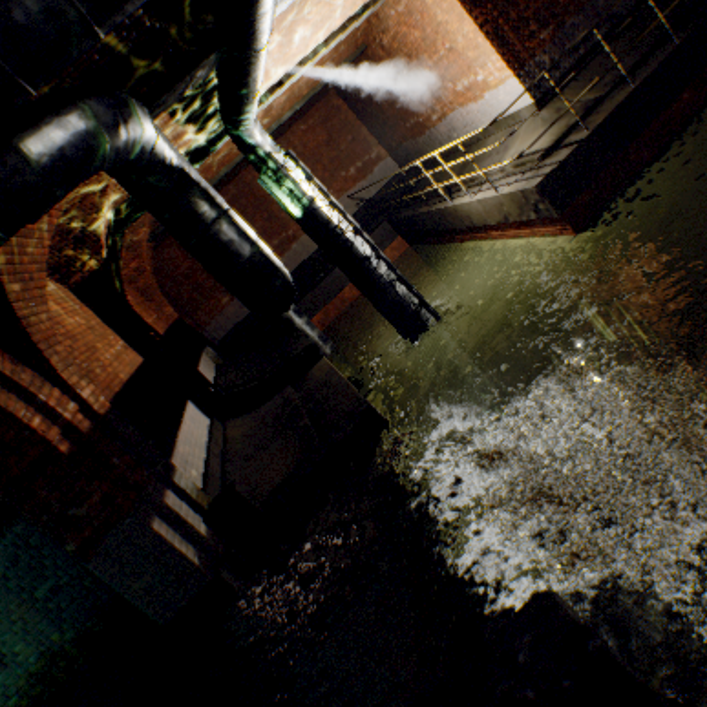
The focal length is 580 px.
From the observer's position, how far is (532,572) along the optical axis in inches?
149

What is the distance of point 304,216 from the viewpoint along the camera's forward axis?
36.5ft

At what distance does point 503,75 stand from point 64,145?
35.2 feet

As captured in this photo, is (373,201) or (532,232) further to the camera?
(373,201)

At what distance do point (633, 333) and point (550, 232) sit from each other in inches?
107

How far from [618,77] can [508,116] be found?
2660mm

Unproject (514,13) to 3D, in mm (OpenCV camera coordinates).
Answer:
(3388, -7149, 11471)

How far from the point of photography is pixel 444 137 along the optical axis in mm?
16531

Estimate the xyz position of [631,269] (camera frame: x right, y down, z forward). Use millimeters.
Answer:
(5161, -1589, 10466)

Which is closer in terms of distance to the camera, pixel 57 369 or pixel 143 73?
pixel 143 73

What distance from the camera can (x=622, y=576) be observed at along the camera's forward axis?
903cm

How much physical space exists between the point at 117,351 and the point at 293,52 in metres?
6.17

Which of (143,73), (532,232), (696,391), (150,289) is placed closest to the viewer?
(143,73)

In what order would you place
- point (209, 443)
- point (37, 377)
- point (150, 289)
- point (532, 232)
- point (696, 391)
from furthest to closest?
1. point (150, 289)
2. point (532, 232)
3. point (696, 391)
4. point (209, 443)
5. point (37, 377)

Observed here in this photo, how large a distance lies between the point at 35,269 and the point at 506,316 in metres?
13.5

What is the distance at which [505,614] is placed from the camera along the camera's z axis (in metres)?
3.69

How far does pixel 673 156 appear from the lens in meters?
9.57

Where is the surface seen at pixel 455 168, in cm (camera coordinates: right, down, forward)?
(289, -520, 1577)

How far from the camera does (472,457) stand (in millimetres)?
14361

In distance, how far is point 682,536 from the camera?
907 centimetres

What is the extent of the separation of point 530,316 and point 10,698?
43.0 feet

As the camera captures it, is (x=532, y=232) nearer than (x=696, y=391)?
No

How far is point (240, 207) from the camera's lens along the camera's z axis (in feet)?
67.6
